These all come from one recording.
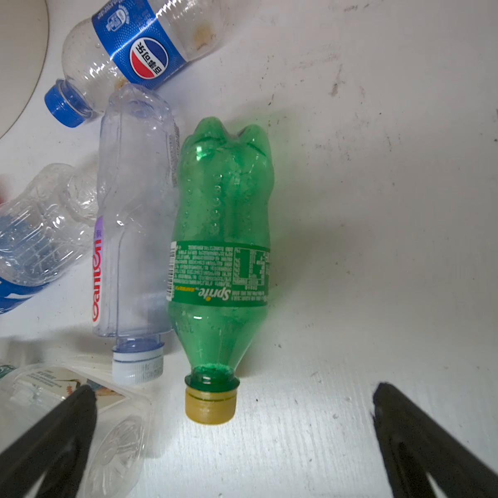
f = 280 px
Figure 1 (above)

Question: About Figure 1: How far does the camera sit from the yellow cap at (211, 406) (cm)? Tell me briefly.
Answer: Roughly 15.2 centimeters.

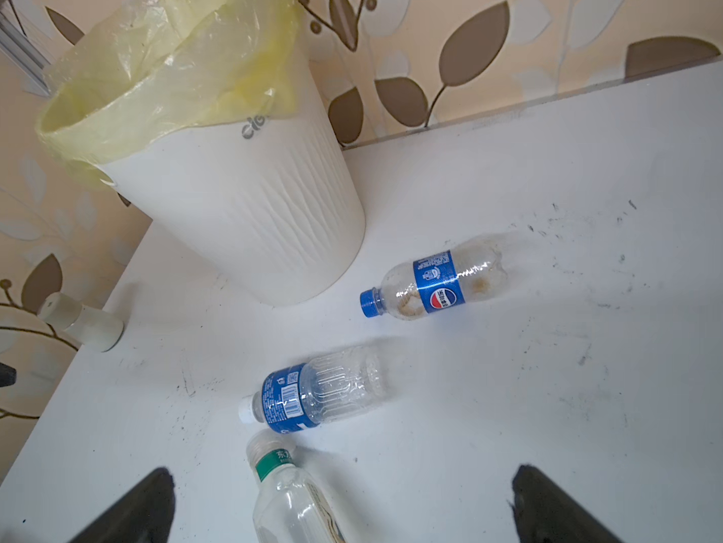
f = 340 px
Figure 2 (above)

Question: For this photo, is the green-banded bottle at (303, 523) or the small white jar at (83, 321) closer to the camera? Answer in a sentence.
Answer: The green-banded bottle is closer to the camera.

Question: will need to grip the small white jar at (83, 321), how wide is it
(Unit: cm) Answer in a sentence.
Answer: I'd estimate 5.9 centimeters.

